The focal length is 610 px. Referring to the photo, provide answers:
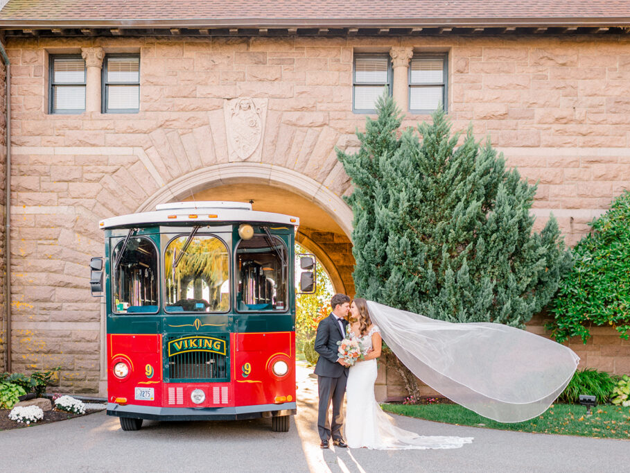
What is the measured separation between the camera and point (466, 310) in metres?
9.71

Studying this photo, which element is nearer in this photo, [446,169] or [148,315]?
[148,315]

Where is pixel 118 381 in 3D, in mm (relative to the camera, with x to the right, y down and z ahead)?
(-2472, 1822, 7664)

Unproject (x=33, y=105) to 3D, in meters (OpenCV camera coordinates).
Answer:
(-5.10, -2.37, 11.03)

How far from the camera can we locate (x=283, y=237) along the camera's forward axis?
7786 millimetres

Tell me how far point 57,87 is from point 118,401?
6.54 meters

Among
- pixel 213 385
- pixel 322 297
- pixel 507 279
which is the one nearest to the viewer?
pixel 213 385

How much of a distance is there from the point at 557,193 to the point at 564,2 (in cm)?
362

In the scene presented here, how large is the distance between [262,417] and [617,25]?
8.83 meters

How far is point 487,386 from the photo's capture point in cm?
718

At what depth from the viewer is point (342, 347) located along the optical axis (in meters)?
7.11

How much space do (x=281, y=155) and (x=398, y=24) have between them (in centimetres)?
306

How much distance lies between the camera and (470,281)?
9847 millimetres

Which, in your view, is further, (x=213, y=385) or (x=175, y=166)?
(x=175, y=166)

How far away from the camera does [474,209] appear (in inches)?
377

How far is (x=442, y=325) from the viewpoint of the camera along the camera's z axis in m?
7.89

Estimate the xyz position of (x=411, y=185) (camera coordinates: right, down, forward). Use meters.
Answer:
(1.55, -0.82, 9.79)

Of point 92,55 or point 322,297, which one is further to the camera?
point 322,297

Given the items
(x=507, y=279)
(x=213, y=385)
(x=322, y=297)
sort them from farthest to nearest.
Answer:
(x=322, y=297) > (x=507, y=279) > (x=213, y=385)

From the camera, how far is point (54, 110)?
11.3m

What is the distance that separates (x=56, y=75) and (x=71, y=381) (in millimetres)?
5594

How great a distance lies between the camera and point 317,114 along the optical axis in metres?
11.0

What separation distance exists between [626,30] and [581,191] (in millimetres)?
2923
